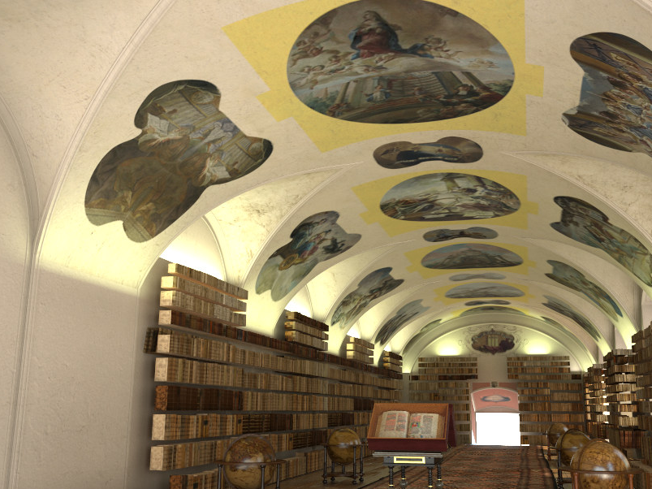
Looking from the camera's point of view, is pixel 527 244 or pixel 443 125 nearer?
pixel 443 125

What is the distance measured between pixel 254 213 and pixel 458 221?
711 cm

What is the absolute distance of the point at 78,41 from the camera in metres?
10.0

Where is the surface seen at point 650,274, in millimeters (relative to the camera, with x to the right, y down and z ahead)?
(8186, 768, 17889)

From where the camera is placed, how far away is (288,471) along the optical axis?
64.3ft

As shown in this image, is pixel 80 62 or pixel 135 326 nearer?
pixel 80 62

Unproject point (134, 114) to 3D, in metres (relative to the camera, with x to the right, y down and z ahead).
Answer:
(-3.00, -2.04, 11.38)

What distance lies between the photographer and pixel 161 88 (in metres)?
11.2

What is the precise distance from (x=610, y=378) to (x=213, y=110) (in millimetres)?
17958

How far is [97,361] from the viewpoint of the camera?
42.5 feet

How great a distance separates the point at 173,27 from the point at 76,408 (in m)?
6.55

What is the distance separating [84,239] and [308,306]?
1397 cm

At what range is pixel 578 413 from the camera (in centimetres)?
3941

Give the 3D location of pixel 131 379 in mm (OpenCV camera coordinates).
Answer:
(-3740, 2609, 14003)

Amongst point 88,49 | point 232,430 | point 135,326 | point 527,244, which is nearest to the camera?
point 88,49

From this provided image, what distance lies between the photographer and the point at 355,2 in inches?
402

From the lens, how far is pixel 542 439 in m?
38.4

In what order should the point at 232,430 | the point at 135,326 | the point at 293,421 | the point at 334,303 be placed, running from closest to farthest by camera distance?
the point at 135,326 < the point at 232,430 < the point at 293,421 < the point at 334,303

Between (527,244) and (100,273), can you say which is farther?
(527,244)

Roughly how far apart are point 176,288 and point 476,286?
21.0m

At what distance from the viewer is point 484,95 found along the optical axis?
12.8m

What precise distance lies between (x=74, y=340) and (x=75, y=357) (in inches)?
11.5

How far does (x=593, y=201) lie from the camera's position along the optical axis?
16358 millimetres
